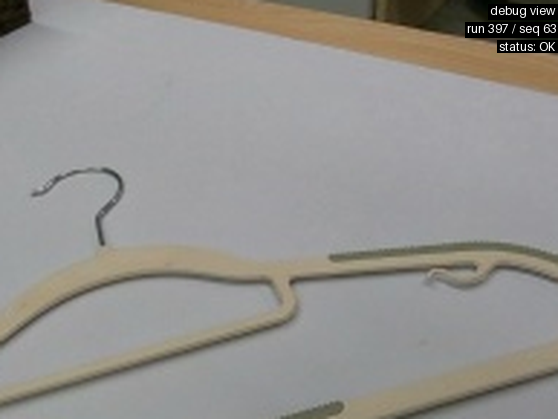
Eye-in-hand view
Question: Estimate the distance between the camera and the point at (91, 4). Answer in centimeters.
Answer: 55.8 centimeters

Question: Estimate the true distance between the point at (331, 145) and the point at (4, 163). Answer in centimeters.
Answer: 19.7 centimeters

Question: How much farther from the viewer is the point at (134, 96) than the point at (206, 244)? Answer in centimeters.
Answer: 11.4 centimeters

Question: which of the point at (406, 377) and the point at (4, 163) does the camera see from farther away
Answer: the point at (4, 163)

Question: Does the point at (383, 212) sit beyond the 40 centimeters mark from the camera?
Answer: no

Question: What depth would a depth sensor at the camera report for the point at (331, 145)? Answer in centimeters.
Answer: 37.1 centimeters

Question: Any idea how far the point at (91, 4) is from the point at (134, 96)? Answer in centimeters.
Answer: 18.7 centimeters

